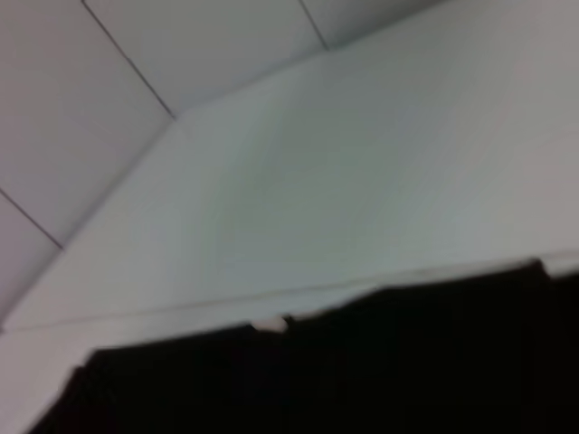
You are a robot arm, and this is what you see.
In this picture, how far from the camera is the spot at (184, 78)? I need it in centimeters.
108.6 cm
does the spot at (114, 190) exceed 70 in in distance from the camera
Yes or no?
no
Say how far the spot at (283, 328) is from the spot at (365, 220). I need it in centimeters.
13.2 cm
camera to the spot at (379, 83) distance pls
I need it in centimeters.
73.9 cm
